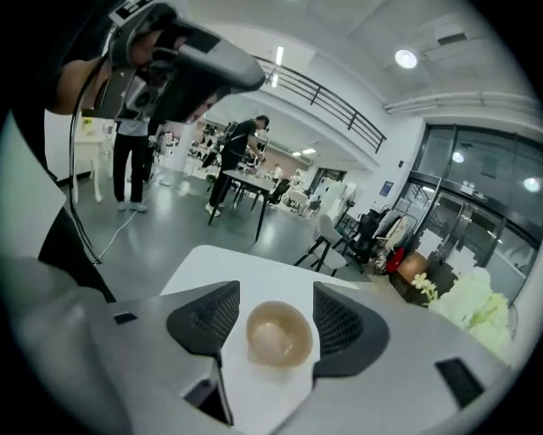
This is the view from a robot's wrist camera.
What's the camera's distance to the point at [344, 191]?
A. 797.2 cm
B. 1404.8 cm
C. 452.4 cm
C. 452.4 cm
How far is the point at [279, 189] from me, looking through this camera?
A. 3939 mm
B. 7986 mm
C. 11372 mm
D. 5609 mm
A. 3939 mm
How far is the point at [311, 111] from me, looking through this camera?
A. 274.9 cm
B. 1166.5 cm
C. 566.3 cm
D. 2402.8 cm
A. 274.9 cm
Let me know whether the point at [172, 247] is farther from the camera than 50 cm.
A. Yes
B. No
A. Yes
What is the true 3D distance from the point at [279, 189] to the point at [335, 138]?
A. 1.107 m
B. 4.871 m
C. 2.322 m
C. 2.322 m
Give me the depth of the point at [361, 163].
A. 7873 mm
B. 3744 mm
B. 3744 mm
